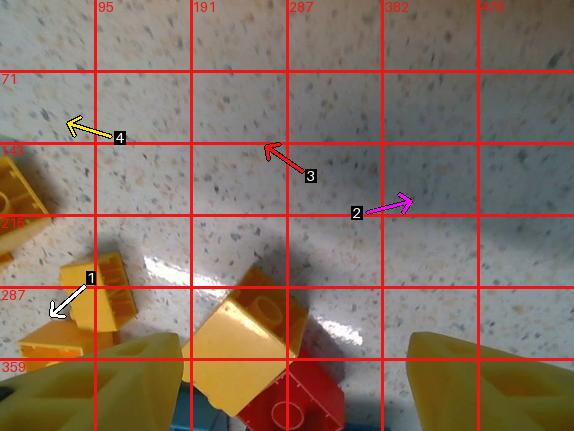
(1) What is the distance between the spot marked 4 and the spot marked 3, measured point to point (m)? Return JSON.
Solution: {"value_m": 0.087}
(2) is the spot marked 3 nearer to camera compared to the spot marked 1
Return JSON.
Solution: {"value": true}
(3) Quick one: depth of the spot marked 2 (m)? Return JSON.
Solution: {"value_m": 0.132}
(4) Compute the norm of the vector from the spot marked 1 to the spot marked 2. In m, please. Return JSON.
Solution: {"value_m": 0.177}
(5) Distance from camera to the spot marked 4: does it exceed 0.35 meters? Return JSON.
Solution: {"value": false}
